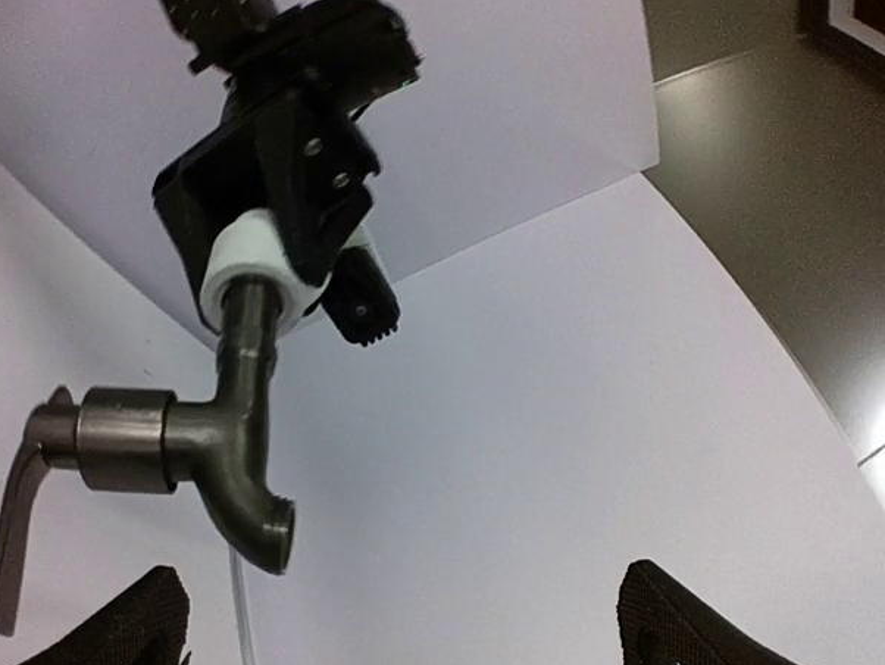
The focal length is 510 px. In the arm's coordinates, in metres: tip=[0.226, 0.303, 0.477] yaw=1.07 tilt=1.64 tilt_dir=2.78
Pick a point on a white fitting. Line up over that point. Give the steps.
White fitting: at (243, 269)
Where the gripper would land: left of the image
Offset right in the image: about -0.070 m, ignoring height (the point only appears right of the landing spot because of the viewpoint)
Offset up in the image: about 0.086 m
Image right, in the arm's axes = (cos(yaw), sin(yaw)) = (cos(1.07), sin(1.07)) = (0.480, 0.877)
Image up, in the arm's axes = (-sin(yaw), cos(yaw)) = (-0.877, 0.480)
Move = offset right * image right + offset up * image up = -0.070 * (0.480, 0.877) + 0.086 * (-0.877, 0.480) = (-0.109, -0.020) m
New position = tip + move = (0.226, 0.303) + (-0.109, -0.020) = (0.117, 0.283) m
Length of the move = sqrt((-0.109)^2 + (-0.020)^2) = 0.111 m
Lined up before moving (within 0.02 m)? 0.111 >= 0.02, so no
